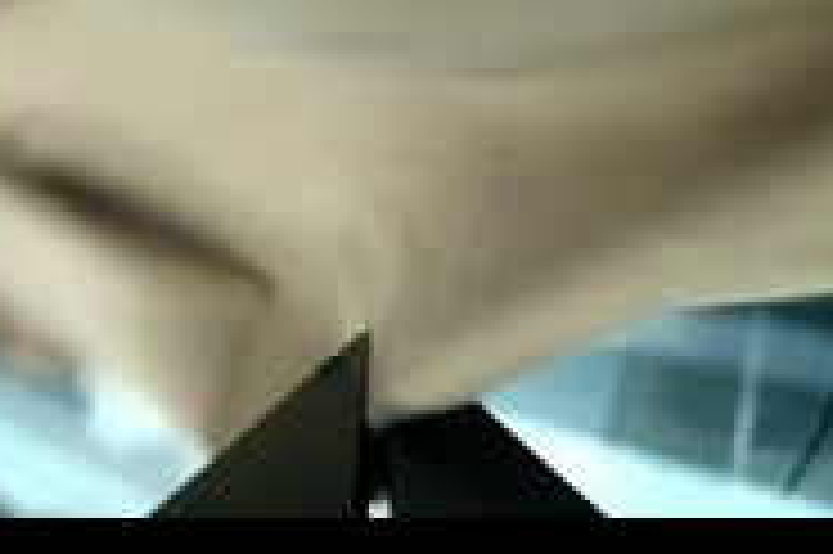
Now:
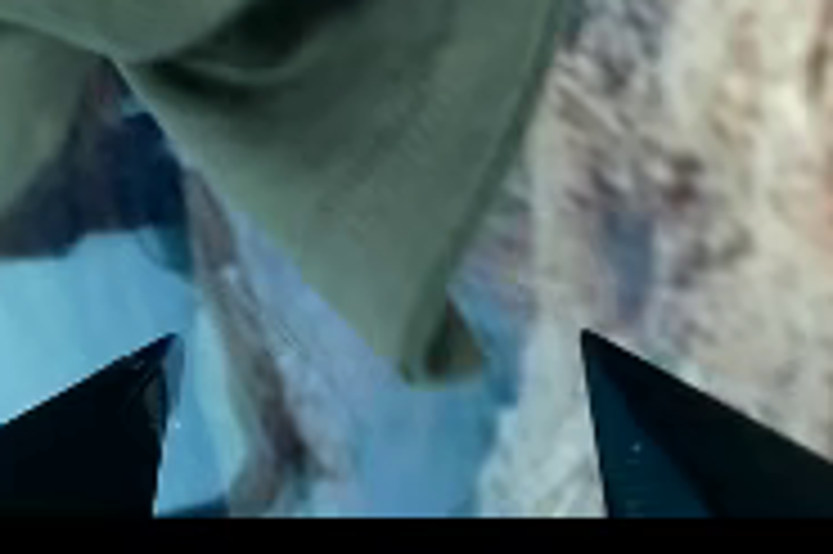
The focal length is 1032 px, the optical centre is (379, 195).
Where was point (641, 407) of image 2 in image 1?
on the gripper
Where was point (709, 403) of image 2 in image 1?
on the gripper
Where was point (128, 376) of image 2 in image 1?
on the gripper
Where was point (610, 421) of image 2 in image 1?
on the gripper
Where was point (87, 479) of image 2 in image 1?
on the gripper
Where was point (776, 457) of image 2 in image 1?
on the gripper
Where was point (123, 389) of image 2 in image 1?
on the gripper
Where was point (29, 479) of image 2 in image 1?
on the gripper
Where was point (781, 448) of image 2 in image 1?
on the gripper
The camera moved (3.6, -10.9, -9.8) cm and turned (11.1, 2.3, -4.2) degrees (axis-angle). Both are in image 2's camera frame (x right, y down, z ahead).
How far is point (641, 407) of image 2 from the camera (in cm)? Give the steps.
Same point in image 1: it moves with the camera, so can't triangulate
Estimated depth ≈ 16.3 cm
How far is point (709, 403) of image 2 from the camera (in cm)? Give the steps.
Same point in image 1: it moves with the camera, so can't triangulate
Estimated depth ≈ 15.9 cm
